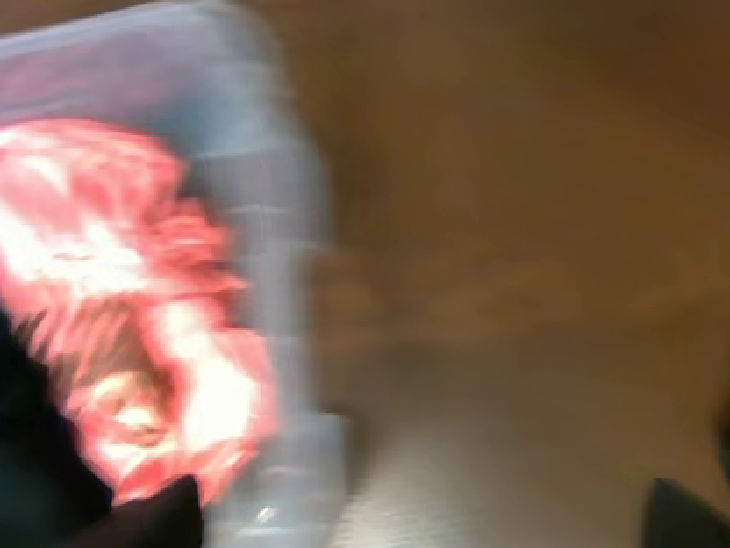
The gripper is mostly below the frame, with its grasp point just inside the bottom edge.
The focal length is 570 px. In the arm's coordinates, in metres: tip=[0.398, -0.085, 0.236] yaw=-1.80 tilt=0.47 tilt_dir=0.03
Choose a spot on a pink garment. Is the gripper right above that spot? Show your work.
Pink garment: pixel (102, 253)
Spot straight below the gripper: (477, 381)
Gap right in the image ≈ -0.204 m
Gap up in the image ≈ 0.070 m
Image right, in the arm's axes = (cos(yaw), sin(yaw)) = (cos(-1.80), sin(-1.80)) = (-0.227, -0.974)
Image up, in the arm's axes = (-sin(yaw), cos(yaw)) = (0.974, -0.227)
Move = gap right * image right + gap up * image up = -0.204 * (-0.227, -0.974) + 0.070 * (0.974, -0.227) = (0.114, 0.183) m
New position = tip + move = (0.398, -0.085) + (0.114, 0.183) = (0.512, 0.098) m
Length of the move = sqrt(0.114^2 + 0.183^2) = 0.216 m
Lined up (within 0.02 m)? 0.216 >= 0.02, so no
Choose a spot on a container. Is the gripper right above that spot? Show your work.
Container: pixel (160, 69)
Spot straight below the gripper: (477, 381)
Gap right in the image ≈ -0.206 m
Gap up in the image ≈ 0.196 m
Image right, in the arm's axes = (cos(yaw), sin(yaw)) = (cos(-1.80), sin(-1.80)) = (-0.227, -0.974)
Image up, in the arm's axes = (-sin(yaw), cos(yaw)) = (0.974, -0.227)
Move = gap right * image right + gap up * image up = -0.206 * (-0.227, -0.974) + 0.196 * (0.974, -0.227) = (0.238, 0.156) m
New position = tip + move = (0.398, -0.085) + (0.238, 0.156) = (0.636, 0.071) m
Length of the move = sqrt(0.238^2 + 0.156^2) = 0.285 m
Lined up (within 0.02 m)? 0.285 >= 0.02, so no
